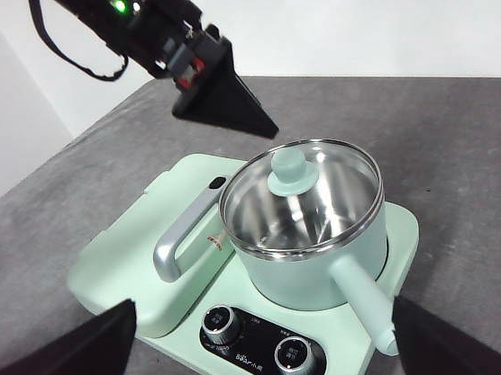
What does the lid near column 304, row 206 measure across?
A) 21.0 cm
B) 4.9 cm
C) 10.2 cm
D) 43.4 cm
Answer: C
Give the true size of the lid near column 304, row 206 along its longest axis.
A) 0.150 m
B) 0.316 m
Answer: A
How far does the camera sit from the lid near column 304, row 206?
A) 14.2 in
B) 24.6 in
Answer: A
